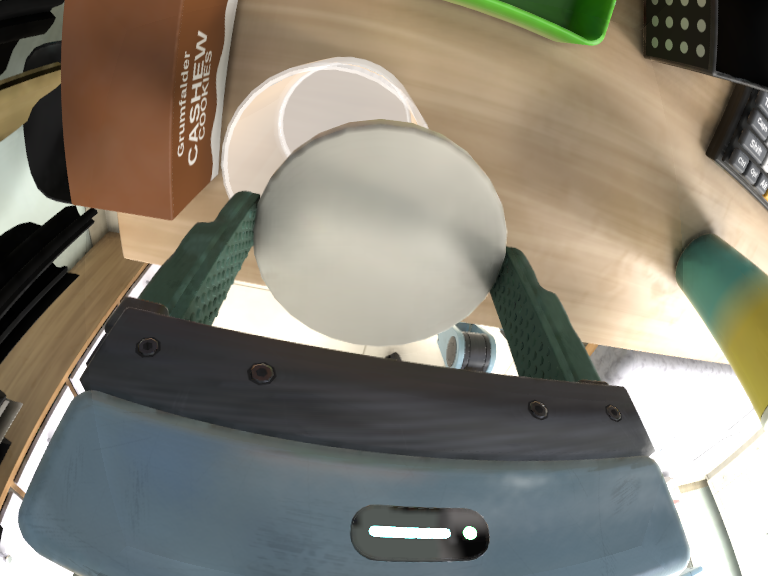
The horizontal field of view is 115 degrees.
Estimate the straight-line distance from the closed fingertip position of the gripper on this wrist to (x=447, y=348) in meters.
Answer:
0.71

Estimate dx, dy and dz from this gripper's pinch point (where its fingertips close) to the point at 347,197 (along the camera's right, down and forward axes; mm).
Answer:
(-11, -12, -21)

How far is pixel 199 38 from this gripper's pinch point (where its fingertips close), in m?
0.15

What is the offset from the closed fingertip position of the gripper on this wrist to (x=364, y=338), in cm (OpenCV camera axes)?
(-0.7, 4.2, 1.9)

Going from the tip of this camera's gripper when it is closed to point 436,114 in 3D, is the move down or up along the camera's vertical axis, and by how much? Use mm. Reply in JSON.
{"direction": "up", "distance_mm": 94}

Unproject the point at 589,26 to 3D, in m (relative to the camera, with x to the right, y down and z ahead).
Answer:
(0.119, -0.151, 0.161)

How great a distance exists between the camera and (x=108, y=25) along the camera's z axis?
12.2 cm

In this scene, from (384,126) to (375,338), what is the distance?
93 mm

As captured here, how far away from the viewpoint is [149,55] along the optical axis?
13.6 cm

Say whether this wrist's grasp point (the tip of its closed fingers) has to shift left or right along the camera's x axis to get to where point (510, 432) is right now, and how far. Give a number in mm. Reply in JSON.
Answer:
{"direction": "right", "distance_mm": 23}

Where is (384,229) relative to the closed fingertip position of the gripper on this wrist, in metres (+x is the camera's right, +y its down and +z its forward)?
(0.001, -0.002, -0.014)

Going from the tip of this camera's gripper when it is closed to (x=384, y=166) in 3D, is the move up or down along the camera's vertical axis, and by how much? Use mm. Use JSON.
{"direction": "up", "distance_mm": 21}

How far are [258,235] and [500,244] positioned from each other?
0.304 feet

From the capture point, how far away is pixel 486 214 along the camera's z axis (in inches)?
5.28

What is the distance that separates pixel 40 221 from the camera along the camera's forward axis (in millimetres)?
718

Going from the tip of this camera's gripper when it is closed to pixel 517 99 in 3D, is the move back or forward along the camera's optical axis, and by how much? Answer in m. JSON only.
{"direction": "forward", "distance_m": 0.070}

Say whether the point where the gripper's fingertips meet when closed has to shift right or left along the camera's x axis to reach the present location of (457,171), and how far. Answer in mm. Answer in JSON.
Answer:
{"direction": "right", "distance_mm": 26}

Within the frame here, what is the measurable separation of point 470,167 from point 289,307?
93mm

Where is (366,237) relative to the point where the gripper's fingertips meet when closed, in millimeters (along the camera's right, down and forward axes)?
(-5, 1, -12)

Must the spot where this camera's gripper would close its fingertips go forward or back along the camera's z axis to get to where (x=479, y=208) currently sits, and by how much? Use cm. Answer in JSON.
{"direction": "back", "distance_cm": 1.9}
